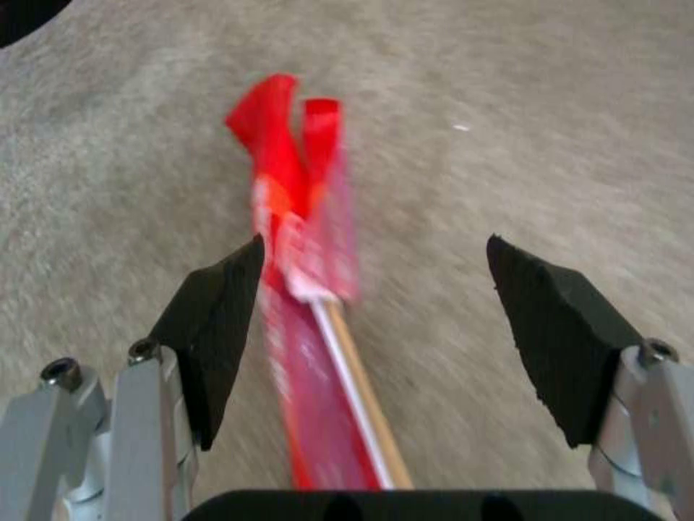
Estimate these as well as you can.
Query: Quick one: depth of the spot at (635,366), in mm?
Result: Around 79 millimetres.
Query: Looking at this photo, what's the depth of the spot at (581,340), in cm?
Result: I'd estimate 9.0 centimetres.
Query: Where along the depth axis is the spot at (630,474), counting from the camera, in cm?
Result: Around 8.1 centimetres.
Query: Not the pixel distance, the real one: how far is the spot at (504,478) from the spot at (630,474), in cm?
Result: I'd say 10.1 centimetres.
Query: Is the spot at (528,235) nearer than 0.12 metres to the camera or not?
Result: no
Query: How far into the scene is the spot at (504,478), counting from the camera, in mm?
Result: Looks like 172 millimetres.
